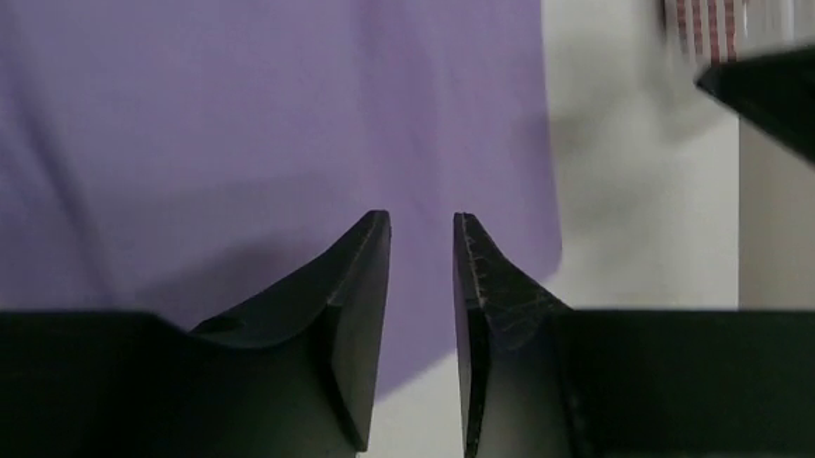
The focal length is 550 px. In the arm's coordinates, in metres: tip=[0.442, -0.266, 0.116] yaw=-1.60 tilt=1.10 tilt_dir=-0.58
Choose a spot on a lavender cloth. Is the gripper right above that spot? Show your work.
Lavender cloth: at (250, 59)
Where the gripper would land: (249, 199)
Offset right in the image ≈ -0.001 m
Offset up in the image ≈ 0.056 m
Image right, in the arm's axes = (cos(yaw), sin(yaw)) = (cos(-1.60), sin(-1.60)) = (-0.029, -1.000)
Image up, in the arm's axes = (-sin(yaw), cos(yaw)) = (1.000, -0.029)
Move = offset right × image right + offset up × image up = -0.001 × (-0.029, -1.000) + 0.056 × (1.000, -0.029) = (0.056, -0.001) m
Goal = tip + move = (0.442, -0.266) + (0.056, -0.001) = (0.498, -0.267) m
Distance to move = √(0.056² + (-0.001)²) = 0.056 m
Lined up (within 0.02 m)? 0.056 ≥ 0.02, so no
